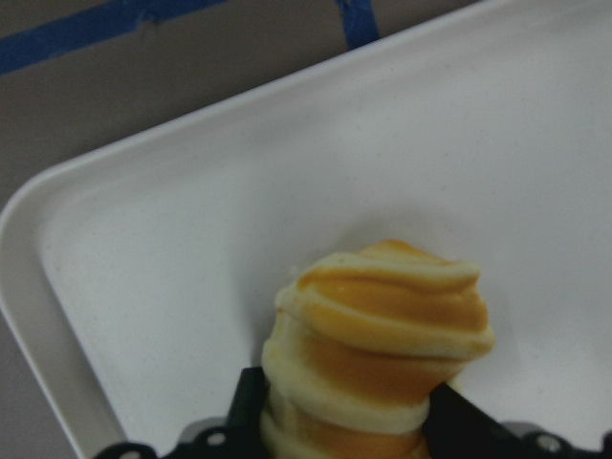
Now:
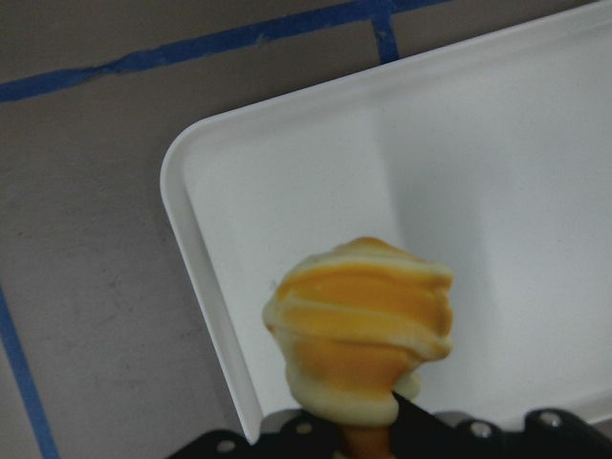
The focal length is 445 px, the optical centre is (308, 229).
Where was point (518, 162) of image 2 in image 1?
[592, 198]
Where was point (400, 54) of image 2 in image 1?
[380, 31]
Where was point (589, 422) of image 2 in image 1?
out of view
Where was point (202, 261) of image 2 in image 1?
[88, 384]
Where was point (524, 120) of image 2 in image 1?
[600, 129]
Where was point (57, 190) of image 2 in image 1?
out of view
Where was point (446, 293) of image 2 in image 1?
moved
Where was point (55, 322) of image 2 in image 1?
out of view
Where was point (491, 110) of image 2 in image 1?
[544, 115]
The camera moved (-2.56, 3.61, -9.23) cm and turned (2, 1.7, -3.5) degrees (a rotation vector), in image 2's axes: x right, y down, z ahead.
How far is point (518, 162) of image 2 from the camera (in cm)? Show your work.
Same point in image 1: (592, 198)
Lens distortion: small
Without the rotation = (592, 198) rotated by (-2, -1.7, 3.5) degrees = (574, 231)
Parallax in y = 231 - 162 = 69 px
Pixels from centre = 231 - 229 = 2 px
Depth = (focal length * move down - pixels from centre * move ahead) / parallax = (445 * 3.61 - 2 * (-9.23)) / 69 = (1606.45 - (-18.46)) / 69 = 1624.91 / 69 = 23.5 cm
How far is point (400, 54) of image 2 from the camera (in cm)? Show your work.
Same point in image 1: (380, 31)
Lens distortion: small
Without the rotation = (380, 31) rotated by (-2, -1.7, 3.5) degrees = (377, 54)
Parallax in x = 377 - 400 = -23 px
Pixels from centre = 377 - 308 = 69 px
Depth = (focal length * move right - pixels from centre * move ahead) / parallax = (445 * (-2.56) - 69 * (-9.23)) / (-23) = (-1139.2 - (-636.87)) / (-23) = -502.33 / (-23) = 21.8 cm
